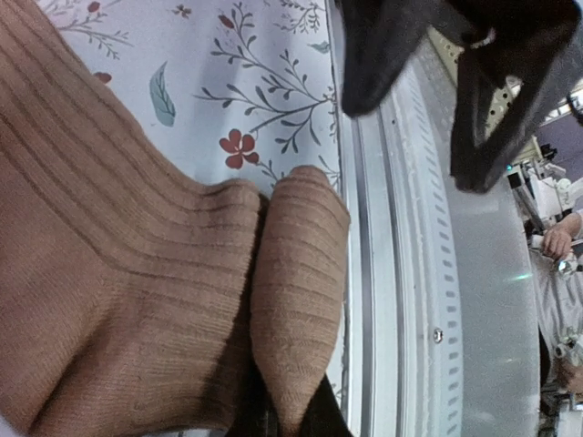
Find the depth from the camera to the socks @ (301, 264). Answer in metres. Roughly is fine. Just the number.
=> 0.08
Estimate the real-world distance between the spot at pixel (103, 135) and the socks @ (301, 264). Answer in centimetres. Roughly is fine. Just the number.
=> 7
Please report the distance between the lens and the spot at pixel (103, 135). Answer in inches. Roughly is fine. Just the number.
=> 3
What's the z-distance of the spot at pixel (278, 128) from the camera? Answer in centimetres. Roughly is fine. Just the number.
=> 14
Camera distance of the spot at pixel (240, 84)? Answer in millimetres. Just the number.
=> 133
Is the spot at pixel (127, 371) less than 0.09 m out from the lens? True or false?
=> true
